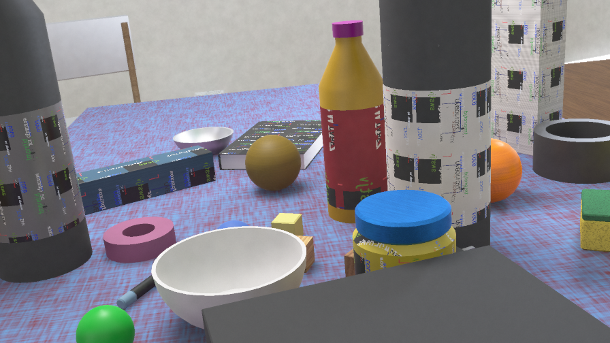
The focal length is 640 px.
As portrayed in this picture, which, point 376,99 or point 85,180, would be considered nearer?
point 376,99

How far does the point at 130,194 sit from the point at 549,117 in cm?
52.7

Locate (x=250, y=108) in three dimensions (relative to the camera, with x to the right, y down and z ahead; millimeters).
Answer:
(-105, -121, 1225)

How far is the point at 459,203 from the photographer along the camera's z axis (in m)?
0.519

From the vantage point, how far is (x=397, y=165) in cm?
53.0

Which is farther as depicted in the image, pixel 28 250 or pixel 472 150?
pixel 28 250

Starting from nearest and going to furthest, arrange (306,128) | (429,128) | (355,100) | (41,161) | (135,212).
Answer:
(429,128)
(41,161)
(355,100)
(135,212)
(306,128)

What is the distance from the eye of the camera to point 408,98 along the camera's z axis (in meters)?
0.502

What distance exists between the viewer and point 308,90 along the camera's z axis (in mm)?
1351

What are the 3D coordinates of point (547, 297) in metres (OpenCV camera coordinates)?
(0.126, 0.066, 0.334)

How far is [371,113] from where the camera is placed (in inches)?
24.39

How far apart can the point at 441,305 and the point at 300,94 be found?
101.1 centimetres

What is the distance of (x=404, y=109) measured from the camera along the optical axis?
507mm

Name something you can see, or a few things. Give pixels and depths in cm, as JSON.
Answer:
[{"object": "bottle", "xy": [352, 124], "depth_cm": 61.9}, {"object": "bowl", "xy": [227, 268], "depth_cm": 53.7}]

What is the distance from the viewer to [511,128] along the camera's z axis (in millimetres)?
823

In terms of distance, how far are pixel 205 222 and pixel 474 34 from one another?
0.352m

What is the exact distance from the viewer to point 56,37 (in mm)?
2568

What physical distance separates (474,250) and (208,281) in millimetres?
232
